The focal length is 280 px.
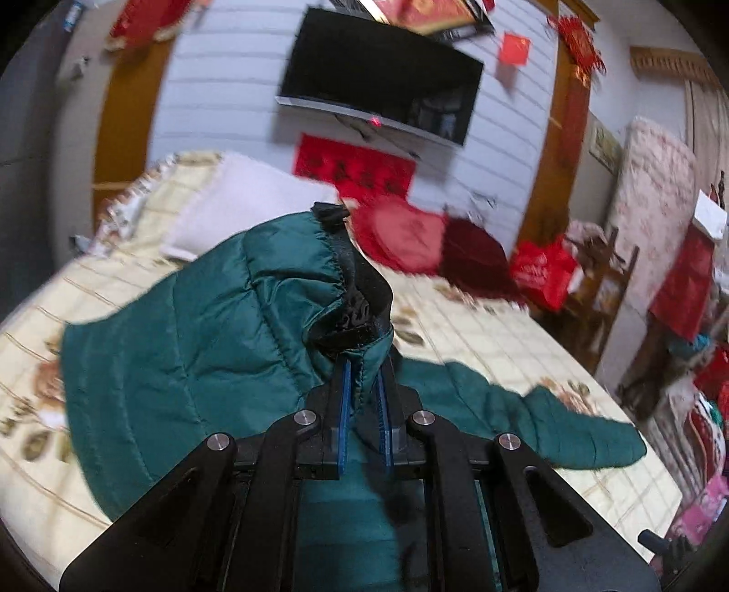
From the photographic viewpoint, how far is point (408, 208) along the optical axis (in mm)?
1097

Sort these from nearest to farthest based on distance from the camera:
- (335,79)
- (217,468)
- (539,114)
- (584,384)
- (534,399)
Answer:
1. (217,468)
2. (534,399)
3. (584,384)
4. (335,79)
5. (539,114)

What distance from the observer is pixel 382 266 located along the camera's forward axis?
1.041 meters

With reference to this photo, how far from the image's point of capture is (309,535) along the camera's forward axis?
0.176 meters

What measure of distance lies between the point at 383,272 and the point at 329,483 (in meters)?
0.788

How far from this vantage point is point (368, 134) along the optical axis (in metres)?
0.974

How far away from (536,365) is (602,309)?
90.3 centimetres

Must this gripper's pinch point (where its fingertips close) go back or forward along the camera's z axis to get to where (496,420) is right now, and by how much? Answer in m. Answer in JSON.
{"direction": "forward", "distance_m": 0.217}

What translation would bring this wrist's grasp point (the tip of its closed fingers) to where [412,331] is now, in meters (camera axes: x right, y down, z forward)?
(0.111, 0.037, 0.470)

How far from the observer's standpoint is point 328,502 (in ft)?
0.694

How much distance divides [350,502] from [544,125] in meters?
1.689

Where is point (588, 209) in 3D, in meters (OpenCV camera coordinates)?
(1.449, -0.569, 1.285)

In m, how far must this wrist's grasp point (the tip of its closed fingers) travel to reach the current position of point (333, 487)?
0.181

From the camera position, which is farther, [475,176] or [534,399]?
[475,176]

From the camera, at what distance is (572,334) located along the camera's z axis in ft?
3.481

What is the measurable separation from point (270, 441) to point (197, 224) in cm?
71.9

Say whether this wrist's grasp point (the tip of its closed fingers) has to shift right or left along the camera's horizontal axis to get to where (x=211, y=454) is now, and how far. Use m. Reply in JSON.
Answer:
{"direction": "left", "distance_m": 0.039}

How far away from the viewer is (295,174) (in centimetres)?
100.1

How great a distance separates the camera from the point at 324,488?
22.6cm

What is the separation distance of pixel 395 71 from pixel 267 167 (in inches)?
22.89

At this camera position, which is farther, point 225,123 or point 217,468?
point 225,123

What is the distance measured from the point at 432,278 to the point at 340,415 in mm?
1010

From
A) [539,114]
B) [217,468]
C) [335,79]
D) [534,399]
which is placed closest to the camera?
[217,468]

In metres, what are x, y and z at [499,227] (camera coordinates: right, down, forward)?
(0.702, -0.359, 1.274)

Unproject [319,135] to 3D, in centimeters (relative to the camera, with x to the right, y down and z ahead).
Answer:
(-15.9, -62.8, 94.1)

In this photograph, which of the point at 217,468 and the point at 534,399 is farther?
the point at 534,399

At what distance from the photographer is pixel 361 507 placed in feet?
0.702
